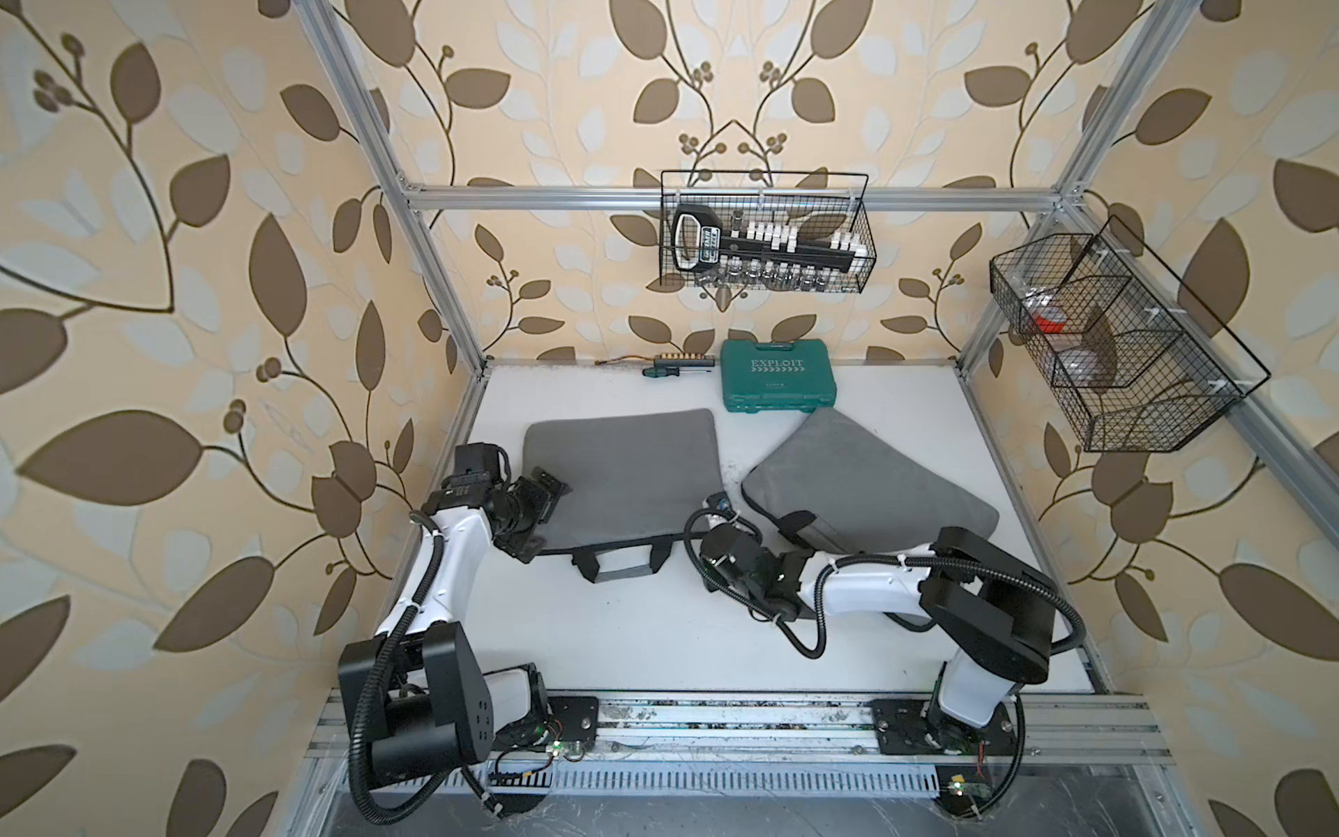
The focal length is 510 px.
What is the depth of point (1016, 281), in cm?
85.1
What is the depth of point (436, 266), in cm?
104.9
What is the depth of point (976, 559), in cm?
49.0
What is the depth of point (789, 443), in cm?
106.3
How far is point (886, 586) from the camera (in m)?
0.53
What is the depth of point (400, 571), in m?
0.96
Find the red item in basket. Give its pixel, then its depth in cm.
(1052, 319), 82.4 cm
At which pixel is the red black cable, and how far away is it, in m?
(646, 358), 1.251 m
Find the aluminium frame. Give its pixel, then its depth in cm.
(628, 725), 76.7 cm
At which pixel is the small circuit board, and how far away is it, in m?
(959, 786), 0.711 m
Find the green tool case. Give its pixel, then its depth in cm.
(795, 377), 114.8 cm
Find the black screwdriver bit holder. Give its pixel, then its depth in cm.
(666, 365), 121.4 cm
